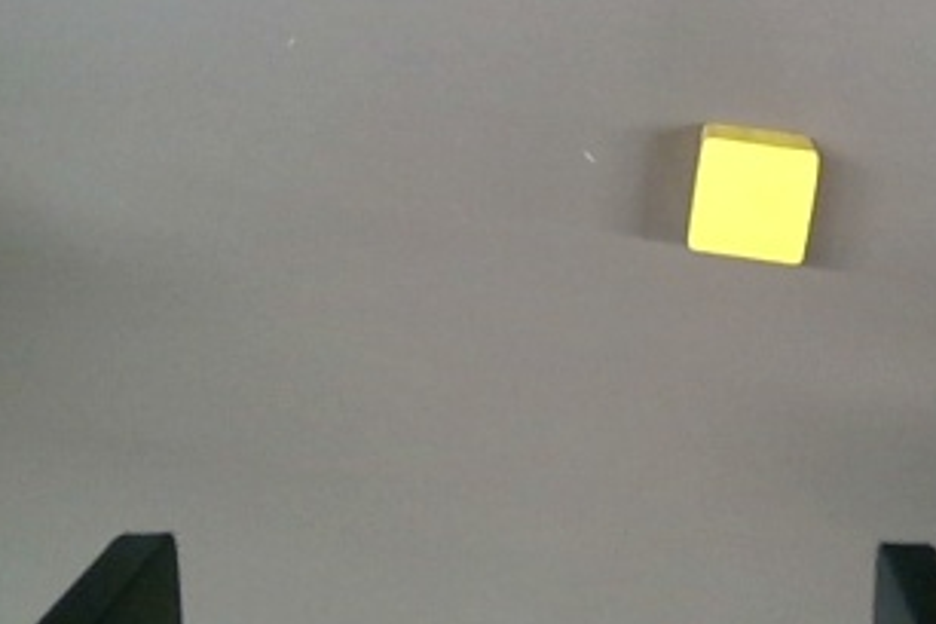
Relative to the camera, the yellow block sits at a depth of 51 cm.
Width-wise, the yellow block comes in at 5 cm.
